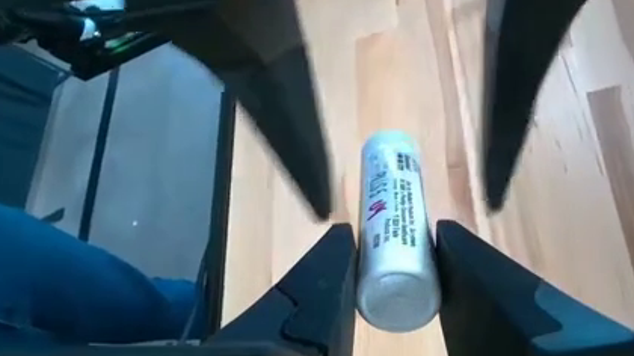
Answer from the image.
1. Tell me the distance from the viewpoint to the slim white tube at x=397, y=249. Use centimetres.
I'd say 9.3 centimetres.
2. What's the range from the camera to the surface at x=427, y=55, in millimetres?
Estimated at 397 millimetres.
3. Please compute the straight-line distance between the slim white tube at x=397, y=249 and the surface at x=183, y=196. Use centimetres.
170.9 centimetres
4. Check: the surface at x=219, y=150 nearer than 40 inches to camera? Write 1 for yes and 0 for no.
1
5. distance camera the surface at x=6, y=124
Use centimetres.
I'd estimate 223.7 centimetres.
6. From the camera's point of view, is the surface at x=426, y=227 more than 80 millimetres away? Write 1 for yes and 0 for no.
1
